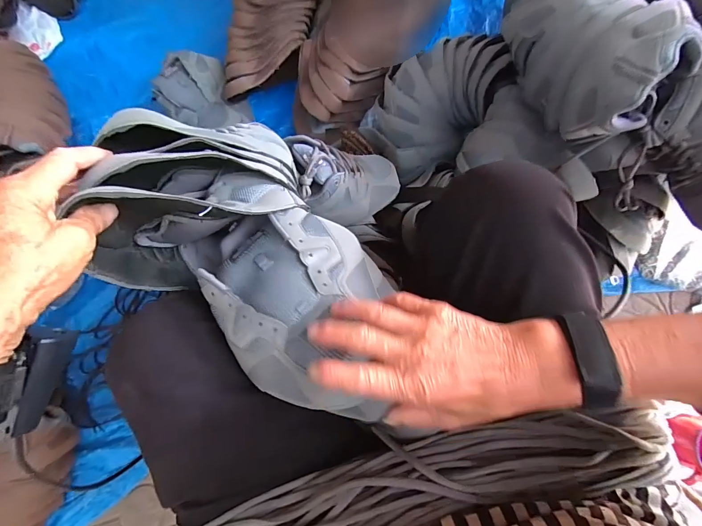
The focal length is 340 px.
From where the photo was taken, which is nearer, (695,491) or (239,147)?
(239,147)

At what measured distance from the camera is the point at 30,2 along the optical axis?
87.7cm

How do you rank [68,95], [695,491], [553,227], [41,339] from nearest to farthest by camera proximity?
[41,339]
[553,227]
[695,491]
[68,95]

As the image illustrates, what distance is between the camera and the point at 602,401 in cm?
22.1

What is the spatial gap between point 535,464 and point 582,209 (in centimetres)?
44.4

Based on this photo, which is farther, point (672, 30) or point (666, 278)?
point (666, 278)

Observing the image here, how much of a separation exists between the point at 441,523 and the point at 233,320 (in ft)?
0.749

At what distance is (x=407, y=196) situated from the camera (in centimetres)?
62.1

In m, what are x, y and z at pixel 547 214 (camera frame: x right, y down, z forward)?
(0.175, -0.043, 0.308)

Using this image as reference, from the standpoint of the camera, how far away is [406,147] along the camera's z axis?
0.677 meters

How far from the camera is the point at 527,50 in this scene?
1.589 ft

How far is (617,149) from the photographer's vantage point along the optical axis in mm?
465

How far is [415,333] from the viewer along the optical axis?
0.830 feet

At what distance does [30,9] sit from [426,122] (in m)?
1.062

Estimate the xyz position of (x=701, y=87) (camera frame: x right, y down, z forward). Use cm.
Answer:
(37.8, -18.9, 37.1)

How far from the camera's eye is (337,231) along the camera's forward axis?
0.374m

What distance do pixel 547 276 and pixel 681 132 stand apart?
0.926 ft

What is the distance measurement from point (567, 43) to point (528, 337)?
1.247ft

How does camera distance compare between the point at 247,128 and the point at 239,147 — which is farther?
the point at 247,128

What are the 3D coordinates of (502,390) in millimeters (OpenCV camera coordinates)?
(103, 86, 233)

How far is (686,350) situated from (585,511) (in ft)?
0.421

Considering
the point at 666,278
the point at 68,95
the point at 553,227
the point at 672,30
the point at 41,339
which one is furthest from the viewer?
the point at 68,95

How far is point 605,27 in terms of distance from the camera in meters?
0.379
